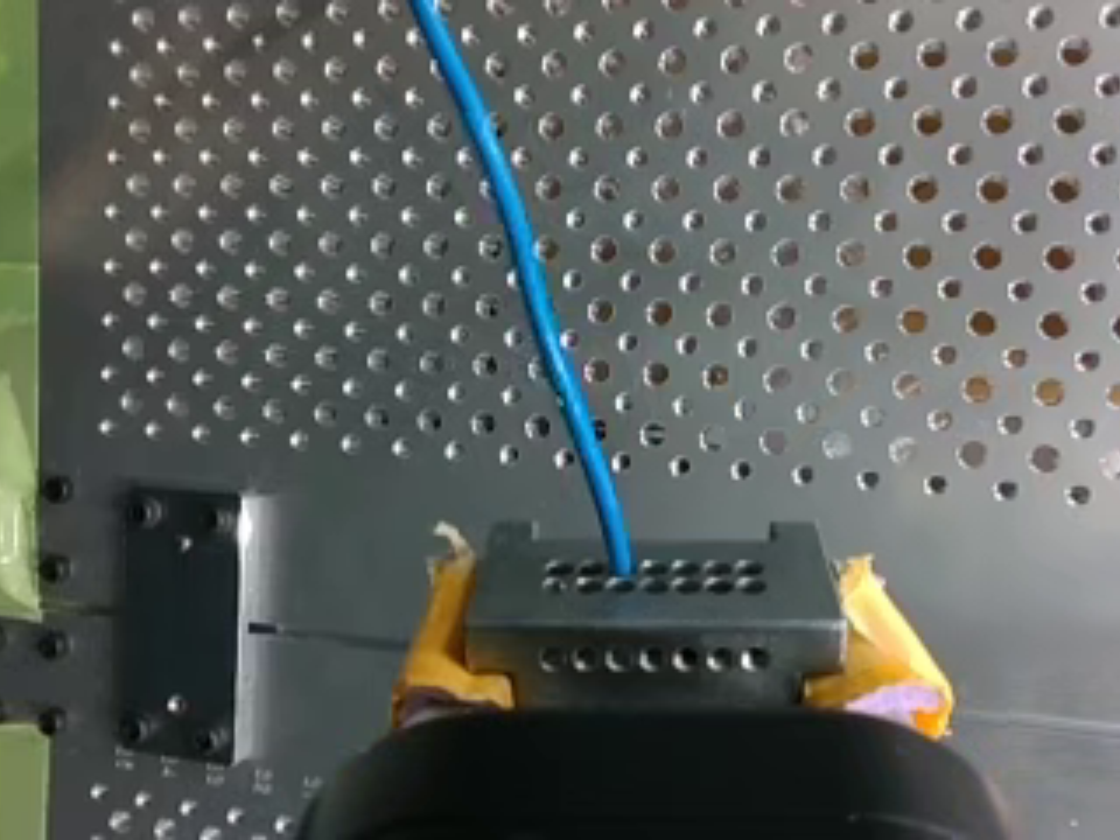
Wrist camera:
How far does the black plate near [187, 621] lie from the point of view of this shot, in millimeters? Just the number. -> 386
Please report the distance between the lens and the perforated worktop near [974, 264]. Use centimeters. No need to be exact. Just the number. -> 32
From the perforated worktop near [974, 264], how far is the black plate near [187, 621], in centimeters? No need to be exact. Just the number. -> 30
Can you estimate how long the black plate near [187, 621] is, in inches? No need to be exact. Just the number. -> 4
